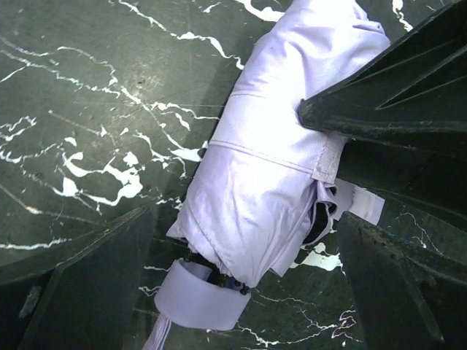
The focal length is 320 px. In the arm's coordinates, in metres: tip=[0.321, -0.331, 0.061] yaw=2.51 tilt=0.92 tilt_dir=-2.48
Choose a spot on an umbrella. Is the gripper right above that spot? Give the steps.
Umbrella: pixel (264, 193)
Going straight down, the gripper lands at: (241, 215)
Gap right in the image ≈ 0.008 m
Gap up in the image ≈ 0.011 m
Image right, in the arm's axes = (cos(yaw), sin(yaw)) = (cos(2.51), sin(2.51)) = (-0.807, 0.590)
Image up, in the arm's axes = (-sin(yaw), cos(yaw)) = (-0.590, -0.807)
Move = gap right · image right + gap up · image up = 0.008 · (-0.807, 0.590) + 0.011 · (-0.590, -0.807) = (-0.013, -0.004) m
Goal = tip + move = (0.321, -0.331) + (-0.013, -0.004) = (0.308, -0.335) m
Length of the move = √((-0.013)² + (-0.004)²) = 0.014 m
Lined up (within 0.02 m)? 0.014 < 0.02, so yes
